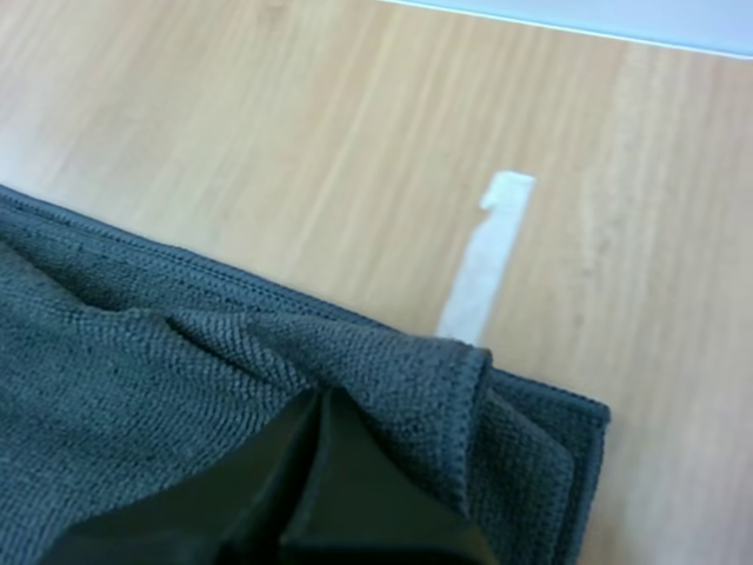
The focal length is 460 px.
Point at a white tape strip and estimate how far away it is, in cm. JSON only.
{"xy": [479, 276], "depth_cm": 12.4}
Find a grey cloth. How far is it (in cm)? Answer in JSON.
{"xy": [150, 353], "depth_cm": 12.3}
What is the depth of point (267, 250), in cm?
13.7
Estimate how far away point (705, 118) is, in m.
0.122
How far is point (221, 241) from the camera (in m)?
0.140
